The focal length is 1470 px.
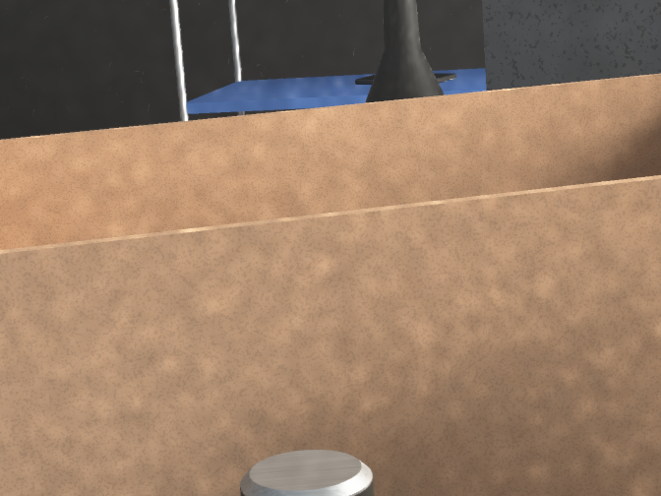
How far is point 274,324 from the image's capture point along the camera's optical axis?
25.58 inches

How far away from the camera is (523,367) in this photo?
26.80 inches

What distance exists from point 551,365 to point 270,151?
0.400m

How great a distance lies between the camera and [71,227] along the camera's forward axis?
1014mm

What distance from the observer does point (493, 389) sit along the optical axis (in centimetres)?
67.9

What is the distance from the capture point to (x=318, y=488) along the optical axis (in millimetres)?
564

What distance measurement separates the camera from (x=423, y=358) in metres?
0.669

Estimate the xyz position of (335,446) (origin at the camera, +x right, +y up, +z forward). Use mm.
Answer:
(2, -90, 667)

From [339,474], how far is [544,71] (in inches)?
36.50

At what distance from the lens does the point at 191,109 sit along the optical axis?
2337 mm

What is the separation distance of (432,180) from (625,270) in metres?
0.393

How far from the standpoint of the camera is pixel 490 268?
668 mm

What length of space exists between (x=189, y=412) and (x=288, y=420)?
45 millimetres

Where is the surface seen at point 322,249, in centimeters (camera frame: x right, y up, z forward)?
(-0.4, -0.1, 64.8)

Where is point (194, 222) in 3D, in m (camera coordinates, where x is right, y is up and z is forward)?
(-0.096, 0.018, 1.033)

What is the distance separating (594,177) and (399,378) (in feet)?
1.543

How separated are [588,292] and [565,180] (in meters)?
0.418

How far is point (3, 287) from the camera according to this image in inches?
24.40
